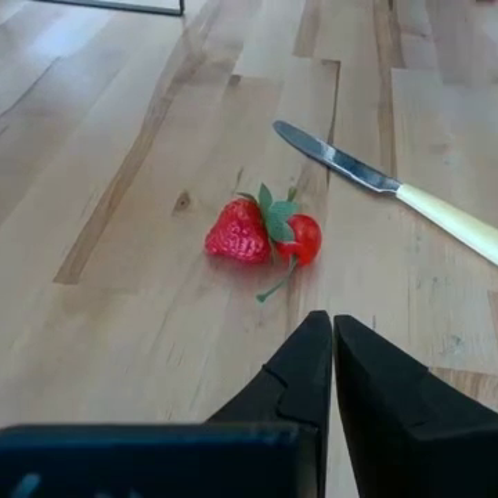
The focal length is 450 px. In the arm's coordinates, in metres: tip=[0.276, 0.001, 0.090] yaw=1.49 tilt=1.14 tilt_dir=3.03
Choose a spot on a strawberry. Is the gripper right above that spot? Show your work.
Strawberry: pixel (240, 233)
Where the gripper would land: (301, 467)
Offset right in the image: about -0.032 m
Offset up in the image: about 0.100 m
Image right, in the arm's axes = (cos(yaw), sin(yaw)) = (cos(1.49), sin(1.49)) = (0.081, 0.997)
Image up, in the arm's axes = (-sin(yaw), cos(yaw)) = (-0.997, 0.081)
Move = offset right * image right + offset up * image up = -0.032 * (0.081, 0.997) + 0.100 * (-0.997, 0.081) = (-0.102, -0.024) m
New position = tip + move = (0.276, 0.001) + (-0.102, -0.024) = (0.174, -0.023) m
Distance to move = sqrt((-0.102)^2 + (-0.024)^2) = 0.105 m
Lined up (within 0.02 m)? 0.105 >= 0.02, so no
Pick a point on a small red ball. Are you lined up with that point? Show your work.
Small red ball: pixel (302, 238)
Where the gripper would land: (301, 467)
Offset right in the image: about -0.001 m
Offset up in the image: about 0.101 m
Image right, in the arm's axes = (cos(yaw), sin(yaw)) = (cos(1.49), sin(1.49)) = (0.081, 0.997)
Image up, in the arm's axes = (-sin(yaw), cos(yaw)) = (-0.997, 0.081)
Move = offset right * image right + offset up * image up = -0.001 * (0.081, 0.997) + 0.101 * (-0.997, 0.081) = (-0.101, 0.007) m
New position = tip + move = (0.276, 0.001) + (-0.101, 0.007) = (0.175, 0.008) m
Distance to move = sqrt((-0.101)^2 + 0.007^2) = 0.101 m
Lined up (within 0.02 m)? 0.101 >= 0.02, so no
